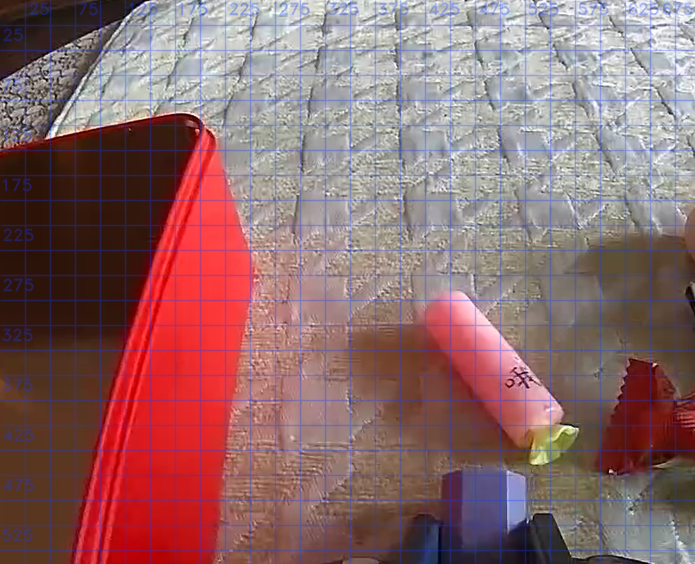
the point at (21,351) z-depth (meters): 0.234
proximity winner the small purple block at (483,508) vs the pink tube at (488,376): small purple block
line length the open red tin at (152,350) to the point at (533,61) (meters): 0.264
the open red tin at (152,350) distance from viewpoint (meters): 0.148
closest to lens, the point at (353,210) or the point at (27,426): point at (27,426)
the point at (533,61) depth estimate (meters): 0.329
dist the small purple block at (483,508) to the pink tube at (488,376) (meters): 0.049
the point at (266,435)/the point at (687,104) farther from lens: point at (687,104)
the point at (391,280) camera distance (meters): 0.230
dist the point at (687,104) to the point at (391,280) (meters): 0.184
